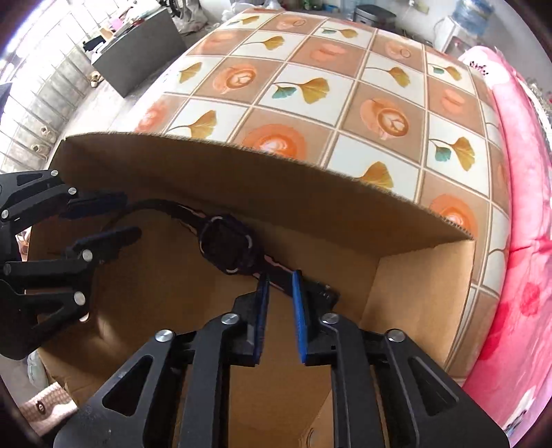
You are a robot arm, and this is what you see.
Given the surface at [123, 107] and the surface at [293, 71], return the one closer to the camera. surface at [293, 71]
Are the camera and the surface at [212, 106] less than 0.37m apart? yes
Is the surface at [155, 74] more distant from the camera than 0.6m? yes
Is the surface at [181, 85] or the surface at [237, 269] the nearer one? surface at [237, 269]
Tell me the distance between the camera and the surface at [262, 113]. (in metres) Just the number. 0.202
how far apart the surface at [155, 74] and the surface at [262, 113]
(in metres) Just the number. 1.323
